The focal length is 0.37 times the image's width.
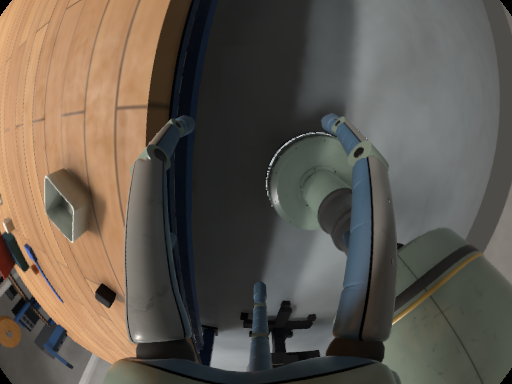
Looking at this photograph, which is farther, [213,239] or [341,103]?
[213,239]

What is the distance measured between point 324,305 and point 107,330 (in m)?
1.70

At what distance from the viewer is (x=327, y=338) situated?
5.873ft

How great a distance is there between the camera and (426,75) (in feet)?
2.39

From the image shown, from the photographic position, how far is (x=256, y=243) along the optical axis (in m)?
1.18

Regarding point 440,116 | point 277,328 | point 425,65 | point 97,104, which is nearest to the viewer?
point 97,104

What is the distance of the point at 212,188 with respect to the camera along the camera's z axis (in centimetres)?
104.0

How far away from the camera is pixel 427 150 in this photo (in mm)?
929

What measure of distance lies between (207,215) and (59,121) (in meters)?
0.97

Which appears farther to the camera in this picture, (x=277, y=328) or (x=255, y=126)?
(x=277, y=328)

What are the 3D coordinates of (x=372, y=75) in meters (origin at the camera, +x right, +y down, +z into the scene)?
(0.671, -0.671, 0.785)

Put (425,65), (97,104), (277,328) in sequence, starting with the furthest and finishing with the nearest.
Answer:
(277,328), (425,65), (97,104)

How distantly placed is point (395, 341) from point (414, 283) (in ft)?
0.22

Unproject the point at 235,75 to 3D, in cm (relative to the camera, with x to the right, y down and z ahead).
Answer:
(-10.4, -59.0, 81.8)

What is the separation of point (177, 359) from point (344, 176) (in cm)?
81.4

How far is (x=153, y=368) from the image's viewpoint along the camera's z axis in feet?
0.06

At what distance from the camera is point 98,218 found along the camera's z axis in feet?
0.75

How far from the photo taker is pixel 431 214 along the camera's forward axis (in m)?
1.12

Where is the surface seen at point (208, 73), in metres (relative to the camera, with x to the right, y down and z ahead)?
(-0.245, -0.610, 0.810)

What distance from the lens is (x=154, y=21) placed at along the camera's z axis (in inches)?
5.20

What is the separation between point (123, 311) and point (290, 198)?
0.72m

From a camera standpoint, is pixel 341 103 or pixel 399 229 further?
pixel 399 229

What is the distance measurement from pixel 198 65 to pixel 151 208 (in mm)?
724
